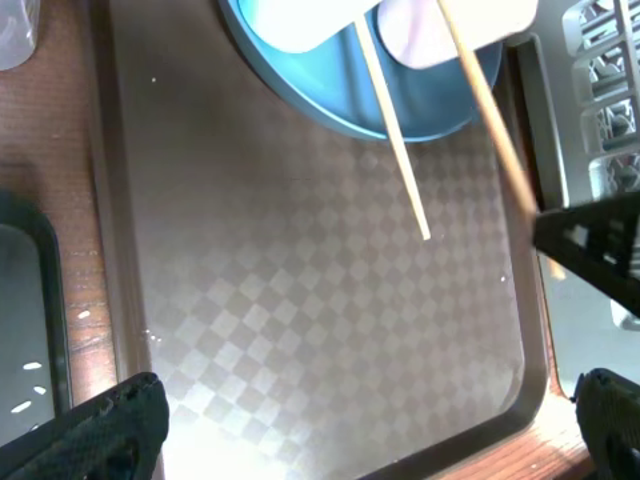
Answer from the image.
Is the black tray near (2, 315) within a radius of 100 mm around the gripper fingertips? -> no
